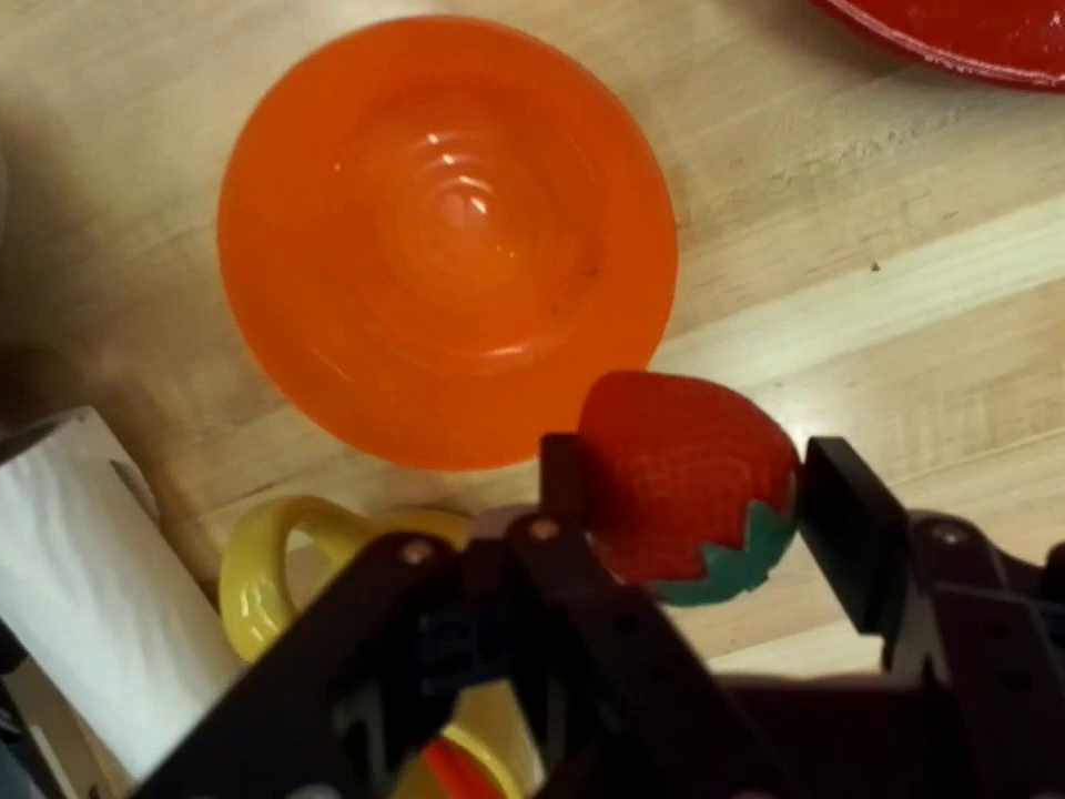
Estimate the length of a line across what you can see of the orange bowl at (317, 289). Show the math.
Real span ~ 13.3 cm
Opposite edges: (271, 381), (613, 95)
Apparent span = sqrt((613 - 271)**2 + (381 - 95)**2) = 446 px
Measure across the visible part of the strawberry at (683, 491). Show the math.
Real span ~ 4.6 cm
Opposite edges: (674, 606), (693, 377)
Apparent span = sqrt((693 - 674)**2 + (606 - 377)**2) = 230 px
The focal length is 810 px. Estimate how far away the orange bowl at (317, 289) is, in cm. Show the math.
Distance from the camera = focal length * real span / apparent span = 810 * 13.3 / 446 = 24.2 cm
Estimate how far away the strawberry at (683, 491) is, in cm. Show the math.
Distance from the camera = focal length * real span / apparent span = 810 * 4.6 / 230 = 16.2 cm
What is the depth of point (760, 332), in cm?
27.1
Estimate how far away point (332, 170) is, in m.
0.245
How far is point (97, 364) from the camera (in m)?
0.280
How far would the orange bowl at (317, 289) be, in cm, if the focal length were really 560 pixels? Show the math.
Distance from the camera = focal length * real span / apparent span = 560 * 13.3 / 446 = 16.7 cm
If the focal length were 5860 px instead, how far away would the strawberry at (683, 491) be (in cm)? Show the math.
Distance from the camera = focal length * real span / apparent span = 5860 * 4.6 / 230 = 117.2 cm
